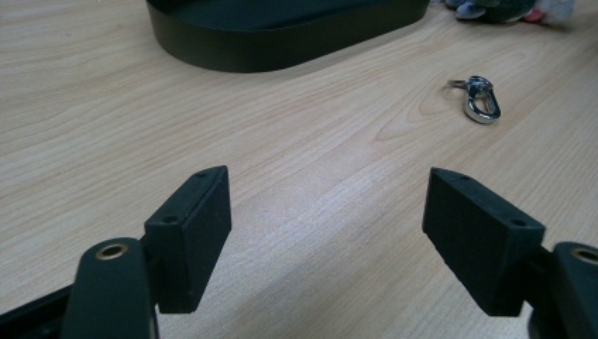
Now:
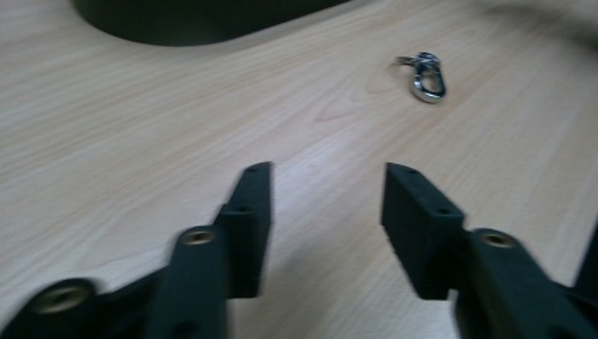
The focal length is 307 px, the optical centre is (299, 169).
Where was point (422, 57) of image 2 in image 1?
[473, 80]
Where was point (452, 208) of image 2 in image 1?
[528, 219]
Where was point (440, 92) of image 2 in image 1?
[494, 113]
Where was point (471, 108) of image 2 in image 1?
[526, 128]
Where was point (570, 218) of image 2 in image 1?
out of view
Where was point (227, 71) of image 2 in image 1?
[291, 94]
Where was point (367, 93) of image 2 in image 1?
[421, 115]
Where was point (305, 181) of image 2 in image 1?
[369, 195]
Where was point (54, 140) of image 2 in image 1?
[150, 154]
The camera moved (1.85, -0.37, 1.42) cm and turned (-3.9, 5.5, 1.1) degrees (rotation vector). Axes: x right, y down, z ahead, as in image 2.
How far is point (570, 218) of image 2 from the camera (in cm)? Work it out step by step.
In image 1: out of view, so can't triangulate
Depth by eye ≈ 15.7 cm
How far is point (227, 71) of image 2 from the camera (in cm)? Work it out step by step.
In image 1: (291, 94)
Lens distortion: small
With the camera's turn undone = (291, 94) rotated by (3.9, -5.5, -1.1) degrees = (259, 71)
Shift in x = 259 - 227 = 32 px
Pixels from centre = 259 - 299 = -40 px
Depth = (focal length · move right - pixels from centre · move ahead) / shift = (307 · 1.85 - (-40) · 1.42) / 32 = (567.95 - (-56.8)) / 32 = 624.75 / 32 = 19.5 cm
